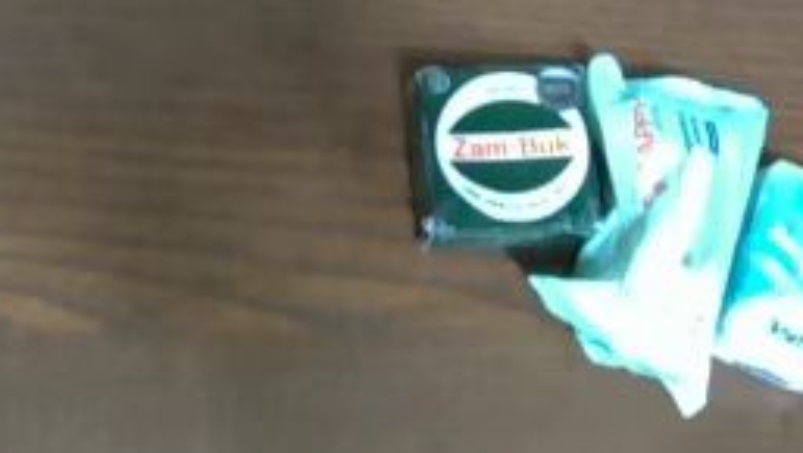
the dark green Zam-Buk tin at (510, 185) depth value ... 36.0 centimeters
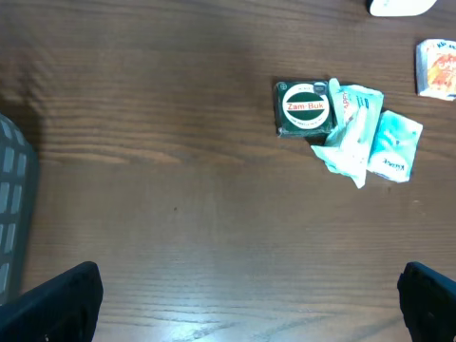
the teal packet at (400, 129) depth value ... 36.5 centimeters
